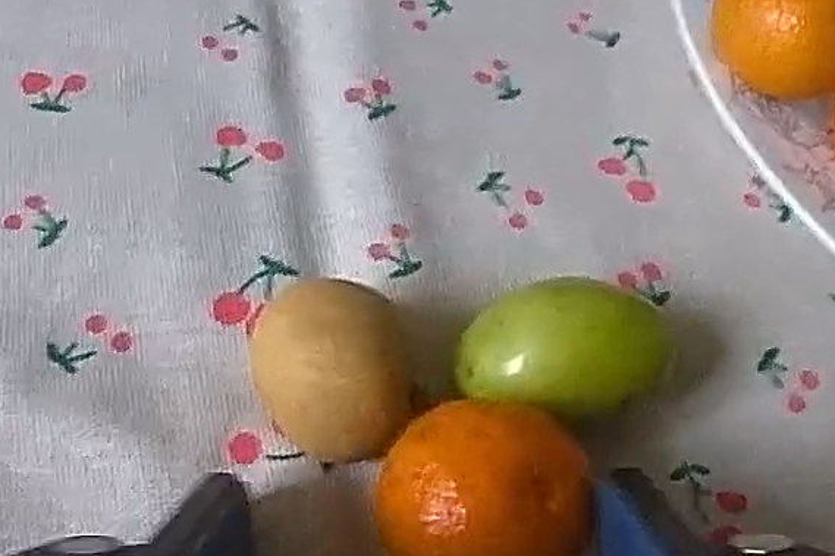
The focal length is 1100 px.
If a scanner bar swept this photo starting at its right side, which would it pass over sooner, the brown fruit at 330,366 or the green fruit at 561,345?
The green fruit
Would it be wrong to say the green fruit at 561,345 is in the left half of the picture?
Yes
